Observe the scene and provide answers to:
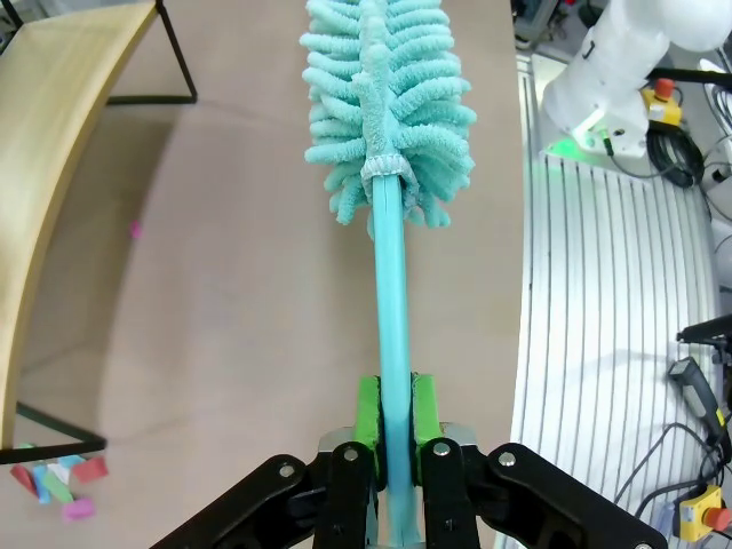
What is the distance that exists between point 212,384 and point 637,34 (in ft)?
2.231

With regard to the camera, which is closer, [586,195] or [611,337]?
[611,337]

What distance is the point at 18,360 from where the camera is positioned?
207mm

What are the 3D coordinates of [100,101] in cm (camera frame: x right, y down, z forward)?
(-21.5, -14.3, 25.8)

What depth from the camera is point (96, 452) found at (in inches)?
12.93

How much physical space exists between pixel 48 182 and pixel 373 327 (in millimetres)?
306

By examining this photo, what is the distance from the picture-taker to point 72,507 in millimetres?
305

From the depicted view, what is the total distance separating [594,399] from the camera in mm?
527

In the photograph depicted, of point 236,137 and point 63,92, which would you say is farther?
point 236,137

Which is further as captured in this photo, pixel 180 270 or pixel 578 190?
pixel 578 190

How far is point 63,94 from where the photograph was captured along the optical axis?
0.819 ft

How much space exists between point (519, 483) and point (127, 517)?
404 mm

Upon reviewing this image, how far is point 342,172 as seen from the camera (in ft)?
0.488

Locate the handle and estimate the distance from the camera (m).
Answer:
[395,343], 0.129 m

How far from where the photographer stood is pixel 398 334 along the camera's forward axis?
129mm

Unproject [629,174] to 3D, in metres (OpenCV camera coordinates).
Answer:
(0.442, -0.184, 0.602)

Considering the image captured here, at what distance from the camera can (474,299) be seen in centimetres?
40.4

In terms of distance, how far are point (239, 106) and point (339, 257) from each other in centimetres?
22.3
